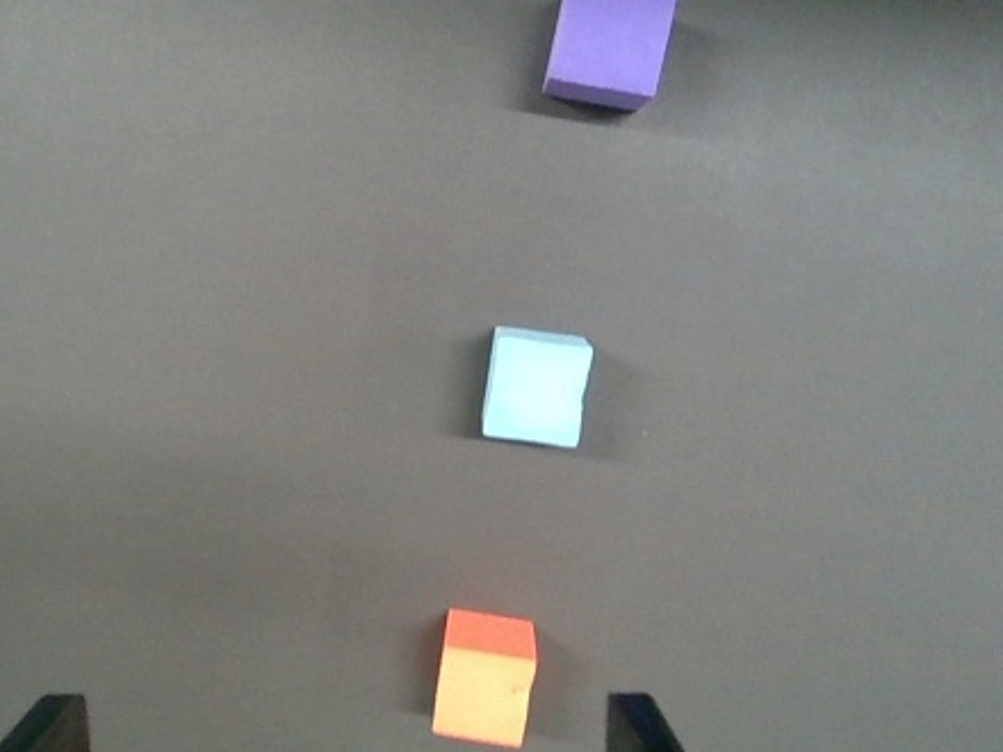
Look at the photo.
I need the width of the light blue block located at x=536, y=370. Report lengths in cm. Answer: Roughly 5.6cm.
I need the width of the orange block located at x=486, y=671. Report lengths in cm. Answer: Roughly 5.9cm.
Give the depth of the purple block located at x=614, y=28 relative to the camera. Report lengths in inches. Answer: Somewhere near 19.6in.
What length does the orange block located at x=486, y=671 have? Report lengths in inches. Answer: Best guess, 3.3in.
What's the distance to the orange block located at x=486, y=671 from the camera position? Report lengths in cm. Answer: The orange block located at x=486, y=671 sits about 57.5cm away.
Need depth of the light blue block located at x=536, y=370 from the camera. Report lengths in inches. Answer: Depth: 20.9in.
